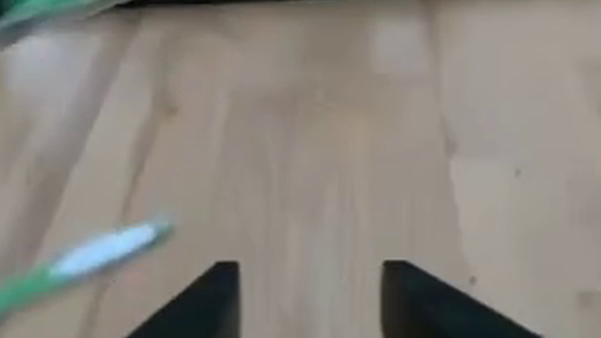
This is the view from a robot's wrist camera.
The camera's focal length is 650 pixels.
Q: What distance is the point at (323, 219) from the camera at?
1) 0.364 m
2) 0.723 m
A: 1
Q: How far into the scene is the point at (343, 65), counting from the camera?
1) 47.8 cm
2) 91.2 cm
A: 1
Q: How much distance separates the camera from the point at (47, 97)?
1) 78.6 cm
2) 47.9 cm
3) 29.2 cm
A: 2
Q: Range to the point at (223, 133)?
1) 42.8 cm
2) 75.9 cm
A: 1
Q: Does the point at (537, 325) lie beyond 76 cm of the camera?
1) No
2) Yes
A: 1
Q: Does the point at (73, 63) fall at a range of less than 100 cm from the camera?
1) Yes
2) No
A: 1
